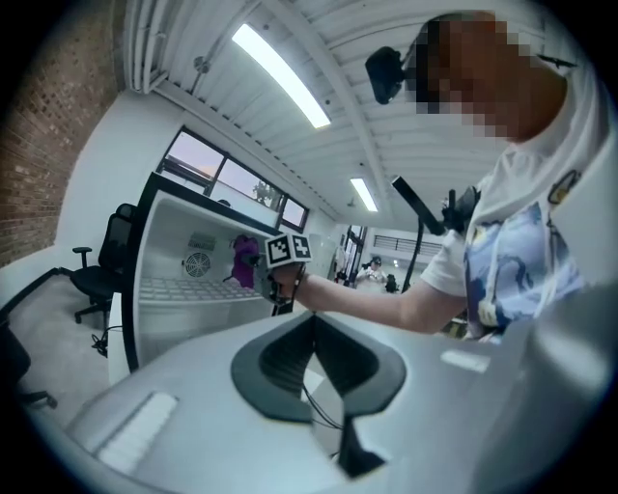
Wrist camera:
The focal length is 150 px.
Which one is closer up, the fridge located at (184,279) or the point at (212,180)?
The fridge located at (184,279).
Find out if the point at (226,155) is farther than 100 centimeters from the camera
Yes.
